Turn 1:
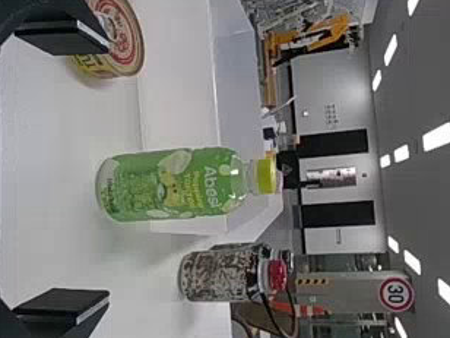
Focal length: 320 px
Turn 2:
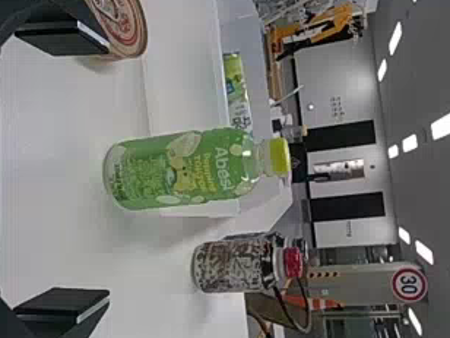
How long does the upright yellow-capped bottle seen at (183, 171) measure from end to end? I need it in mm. About 147 mm, I think.
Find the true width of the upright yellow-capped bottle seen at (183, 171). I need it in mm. Just about 61 mm.
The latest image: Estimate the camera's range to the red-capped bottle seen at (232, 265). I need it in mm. That's 388 mm.
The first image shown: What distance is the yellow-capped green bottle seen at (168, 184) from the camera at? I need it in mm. About 268 mm from the camera.
